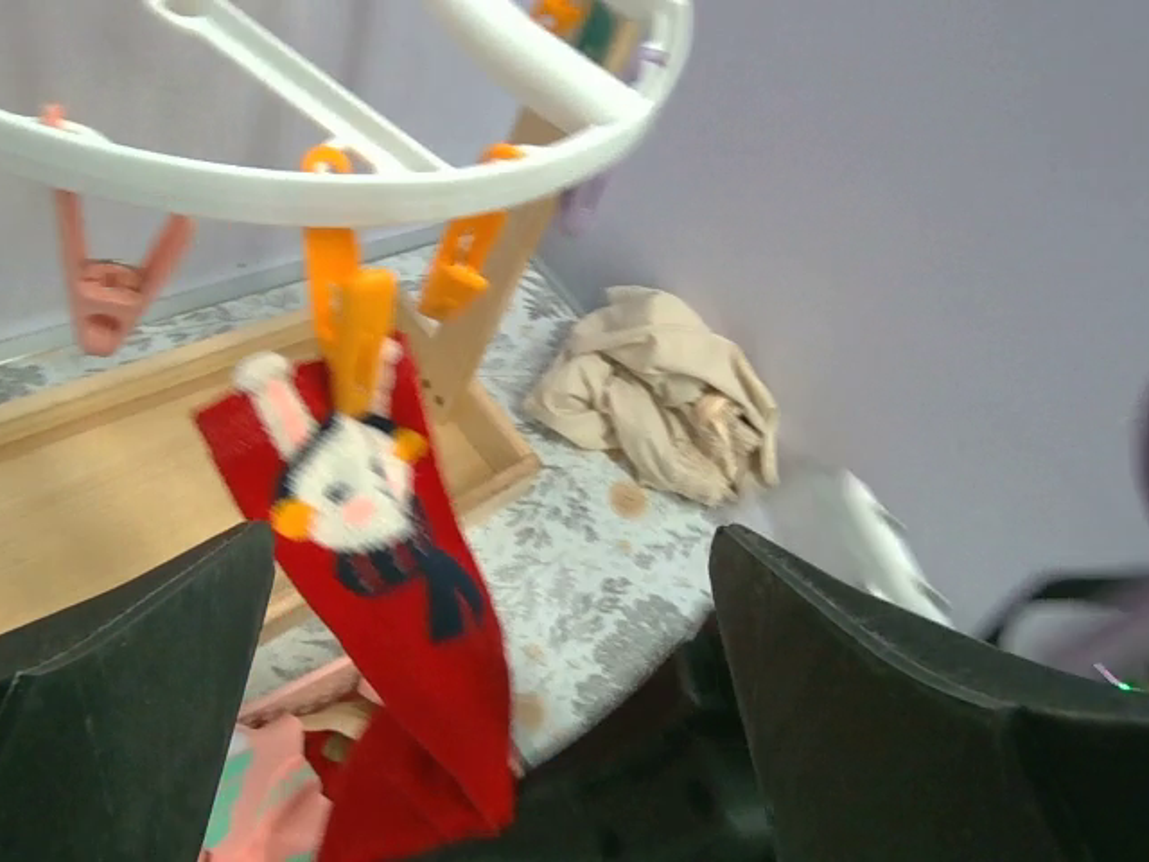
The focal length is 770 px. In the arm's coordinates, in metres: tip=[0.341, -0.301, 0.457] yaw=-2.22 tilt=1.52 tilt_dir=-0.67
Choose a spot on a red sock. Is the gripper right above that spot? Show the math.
Red sock: pixel (313, 467)
Going straight down, the gripper lands at: (395, 676)
Error right in the image ≈ -0.033 m
Error up in the image ≈ 0.039 m
Image right, in the arm's axes = (cos(yaw), sin(yaw)) = (cos(-2.22), sin(-2.22)) = (-0.605, -0.797)
Image up, in the arm's axes = (-sin(yaw), cos(yaw)) = (0.797, -0.605)
Move = error right · image right + error up · image up = -0.033 · (-0.605, -0.797) + 0.039 · (0.797, -0.605) = (0.051, 0.003) m
Goal = tip + move = (0.341, -0.301) + (0.051, 0.003) = (0.392, -0.298) m
Length of the move = √(0.051² + 0.003²) = 0.051 m
Lined up (within 0.02 m)? 0.051 ≥ 0.02, so no
